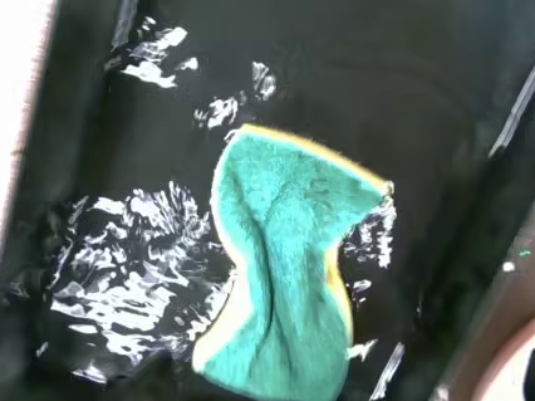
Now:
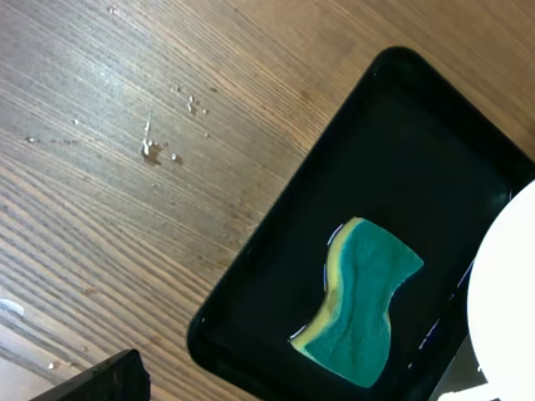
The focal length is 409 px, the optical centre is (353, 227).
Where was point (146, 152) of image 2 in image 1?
out of view
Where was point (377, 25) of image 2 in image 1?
out of view
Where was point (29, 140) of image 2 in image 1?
out of view
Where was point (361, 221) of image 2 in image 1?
[239, 137]
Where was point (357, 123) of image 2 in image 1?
out of view
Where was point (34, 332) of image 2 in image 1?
out of view
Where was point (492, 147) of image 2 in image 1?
out of view
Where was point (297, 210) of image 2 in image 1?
[118, 142]
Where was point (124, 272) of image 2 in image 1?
out of view
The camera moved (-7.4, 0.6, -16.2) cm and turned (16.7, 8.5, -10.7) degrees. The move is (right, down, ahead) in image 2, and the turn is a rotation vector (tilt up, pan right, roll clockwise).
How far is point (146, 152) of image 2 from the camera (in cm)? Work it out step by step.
Same point in image 1: out of view, so can't triangulate
Estimated depth ≈ 28.8 cm
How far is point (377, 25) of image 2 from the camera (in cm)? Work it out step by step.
Same point in image 1: out of view, so can't triangulate
Estimated depth ≈ 33.7 cm
